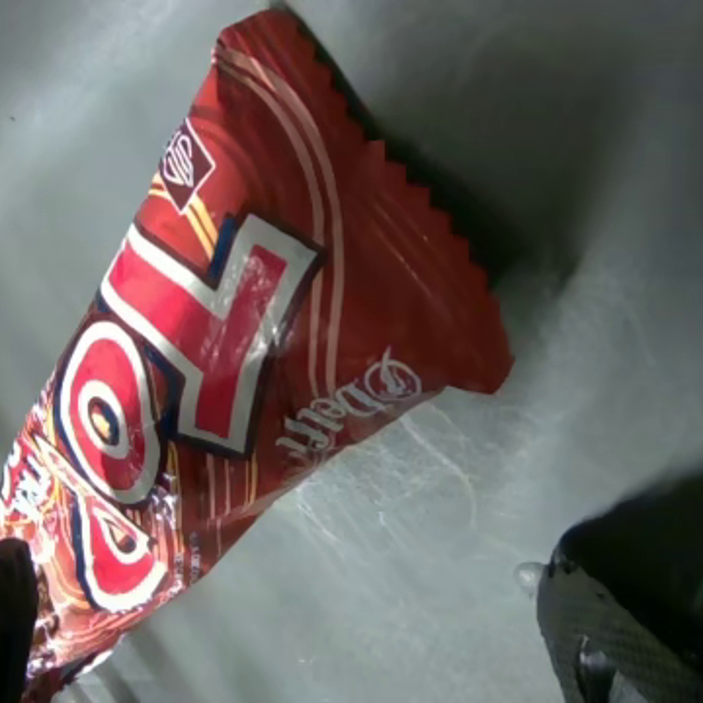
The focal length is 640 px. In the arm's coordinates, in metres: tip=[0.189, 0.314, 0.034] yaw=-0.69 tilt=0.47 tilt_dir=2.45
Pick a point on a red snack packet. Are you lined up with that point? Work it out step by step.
Red snack packet: at (223, 372)
Where the gripper would land: (327, 506)
Gap right in the image ~ -0.005 m
Gap up in the image ~ 0.036 m
Image right, in the arm's axes = (cos(yaw), sin(yaw)) = (cos(-0.69), sin(-0.69)) = (0.771, -0.637)
Image up, in the arm's axes = (-sin(yaw), cos(yaw)) = (0.637, 0.771)
Move = gap right * image right + gap up * image up = -0.005 * (0.771, -0.637) + 0.036 * (0.637, 0.771) = (0.019, 0.031) m
New position = tip + move = (0.189, 0.314) + (0.019, 0.031) = (0.208, 0.345) m
Length of the move = sqrt(0.019**2 + 0.031**2) = 0.036 m
Lined up (within 0.02 m)? 0.036 >= 0.02, so no
